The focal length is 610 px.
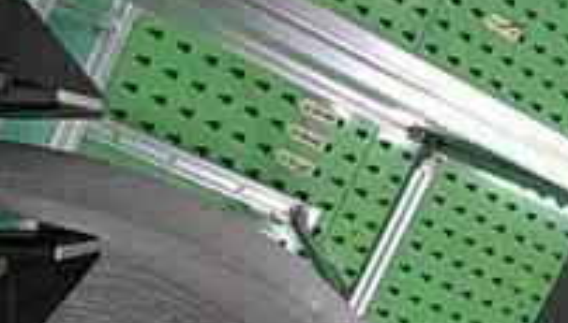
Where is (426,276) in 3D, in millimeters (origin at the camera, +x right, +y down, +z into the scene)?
(285, 230, 1187)

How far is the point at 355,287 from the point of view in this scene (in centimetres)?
67.8

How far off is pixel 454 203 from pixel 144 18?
0.663 meters

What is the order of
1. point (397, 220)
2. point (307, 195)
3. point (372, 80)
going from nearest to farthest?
point (372, 80), point (397, 220), point (307, 195)

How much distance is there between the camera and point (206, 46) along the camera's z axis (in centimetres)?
105.8

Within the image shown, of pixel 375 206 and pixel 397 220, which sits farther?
pixel 375 206

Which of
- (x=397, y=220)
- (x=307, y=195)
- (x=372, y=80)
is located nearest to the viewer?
(x=372, y=80)

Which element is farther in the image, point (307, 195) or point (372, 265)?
point (307, 195)

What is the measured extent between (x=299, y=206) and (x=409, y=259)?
259mm

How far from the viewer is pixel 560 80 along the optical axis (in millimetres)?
1160

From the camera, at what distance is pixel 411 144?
3.744 feet

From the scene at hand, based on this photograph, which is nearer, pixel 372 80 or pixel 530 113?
pixel 372 80

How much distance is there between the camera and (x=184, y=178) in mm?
1067

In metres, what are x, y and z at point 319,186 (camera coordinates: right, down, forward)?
(0.068, 0.047, 1.127)

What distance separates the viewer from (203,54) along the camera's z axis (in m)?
1.060

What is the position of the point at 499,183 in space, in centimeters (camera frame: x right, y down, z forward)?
(43.0, 4.5, 117.5)

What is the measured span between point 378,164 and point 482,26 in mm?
328

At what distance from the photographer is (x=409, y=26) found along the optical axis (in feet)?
3.624

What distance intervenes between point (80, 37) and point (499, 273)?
0.893 meters

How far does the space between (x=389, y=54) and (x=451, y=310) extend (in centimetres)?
105.6

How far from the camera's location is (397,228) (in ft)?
2.216

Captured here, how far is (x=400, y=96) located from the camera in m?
0.261

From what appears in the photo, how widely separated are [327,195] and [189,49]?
35.8 cm
